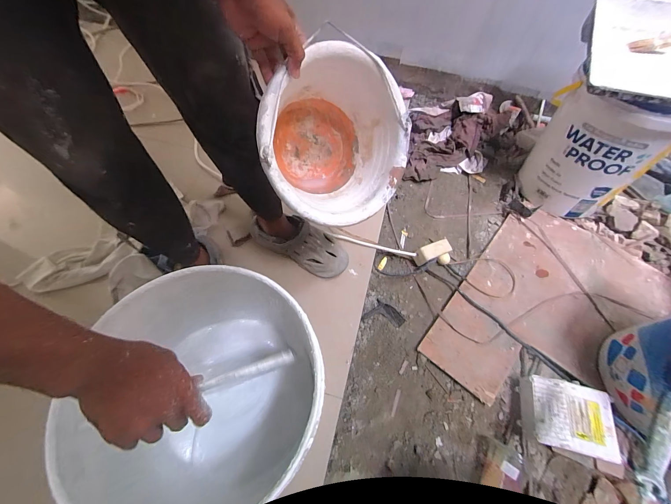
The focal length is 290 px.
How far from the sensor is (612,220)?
3.093ft

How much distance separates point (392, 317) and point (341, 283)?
0.536 feet

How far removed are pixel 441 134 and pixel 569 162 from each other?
0.432 meters

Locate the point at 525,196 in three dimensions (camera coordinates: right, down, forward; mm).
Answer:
(657, -192, 993)

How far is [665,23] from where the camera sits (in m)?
0.768

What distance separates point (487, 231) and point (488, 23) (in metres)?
0.691

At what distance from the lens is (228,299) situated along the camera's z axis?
0.574 metres

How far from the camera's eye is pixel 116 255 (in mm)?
717

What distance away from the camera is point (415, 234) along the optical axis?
913mm

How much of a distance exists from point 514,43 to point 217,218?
1.152 meters

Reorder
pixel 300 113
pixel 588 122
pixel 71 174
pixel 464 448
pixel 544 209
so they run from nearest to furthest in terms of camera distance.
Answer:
1. pixel 71 174
2. pixel 300 113
3. pixel 464 448
4. pixel 588 122
5. pixel 544 209

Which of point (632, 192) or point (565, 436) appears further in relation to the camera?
point (632, 192)

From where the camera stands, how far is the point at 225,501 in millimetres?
442

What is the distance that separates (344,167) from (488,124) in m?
0.785

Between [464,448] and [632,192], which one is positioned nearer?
[464,448]

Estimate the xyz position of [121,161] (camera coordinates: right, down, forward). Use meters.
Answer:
(-0.330, -0.140, 0.444)

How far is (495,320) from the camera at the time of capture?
2.502 ft

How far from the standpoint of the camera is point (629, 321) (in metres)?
0.742

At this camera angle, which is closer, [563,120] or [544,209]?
[563,120]

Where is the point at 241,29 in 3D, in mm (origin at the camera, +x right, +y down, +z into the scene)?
(-115, -270, 350)

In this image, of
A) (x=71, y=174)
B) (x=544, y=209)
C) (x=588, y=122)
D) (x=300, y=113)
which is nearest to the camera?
(x=71, y=174)

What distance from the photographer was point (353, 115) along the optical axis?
1.820 feet

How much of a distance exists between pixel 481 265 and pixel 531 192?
365 mm
